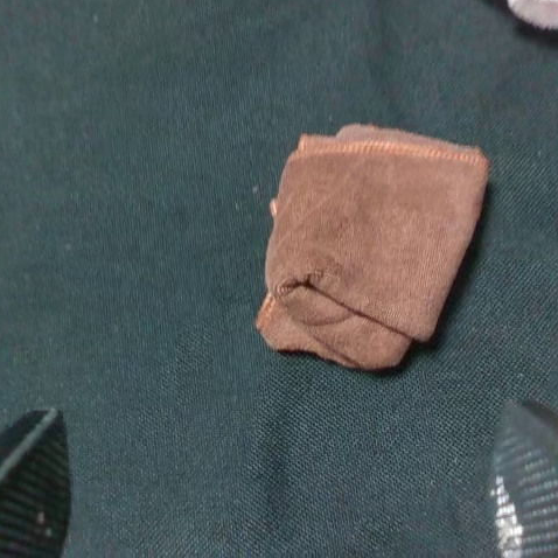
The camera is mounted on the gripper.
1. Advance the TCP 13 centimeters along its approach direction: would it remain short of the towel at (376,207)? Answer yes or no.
yes
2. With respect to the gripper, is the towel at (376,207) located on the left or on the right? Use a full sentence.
The lateral correction needed for the towel at (376,207) is to the right.
